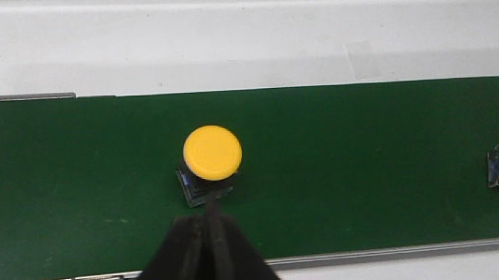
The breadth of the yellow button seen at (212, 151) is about 0.04 m.
